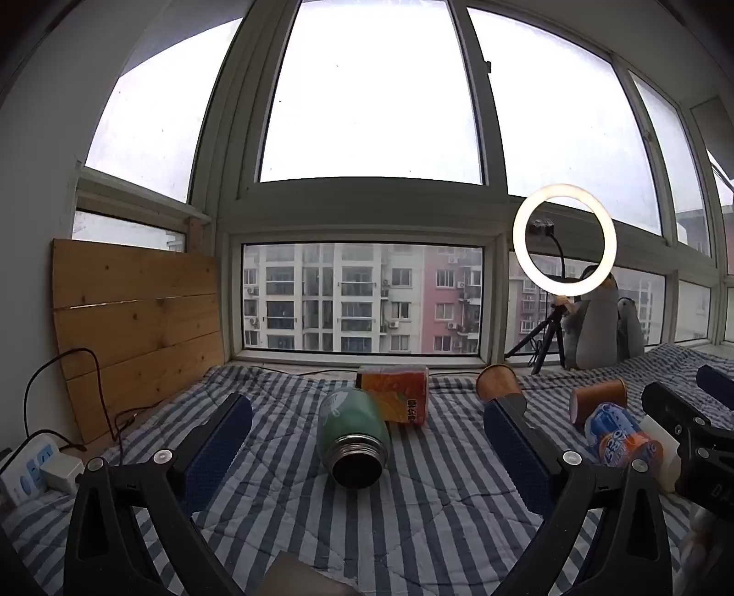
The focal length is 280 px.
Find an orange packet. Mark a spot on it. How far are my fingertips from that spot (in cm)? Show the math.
Where the fingertips would meet: pixel (367, 386), depth ≈ 13.1 cm
Orange packet: pixel (397, 399), depth ≈ 35.9 cm
Forward = object depth - fingertip depth = 35.9 - 13.1 = 22.8 cm
Right of the fingertips ≈ 3.9 cm
Down from the fingertips ≈ 7.9 cm
Distance = √(forward² + right² + down²) = √(22.8² + 3.9² + 7.9²) = 24.4 cm
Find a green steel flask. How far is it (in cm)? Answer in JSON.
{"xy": [353, 436], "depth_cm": 24.2}
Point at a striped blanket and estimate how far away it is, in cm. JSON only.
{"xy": [413, 518], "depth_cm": 19.6}
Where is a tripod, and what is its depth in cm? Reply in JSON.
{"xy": [548, 334], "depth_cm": 56.5}
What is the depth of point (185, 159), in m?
0.528
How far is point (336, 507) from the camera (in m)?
0.209
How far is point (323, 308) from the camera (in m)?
0.721
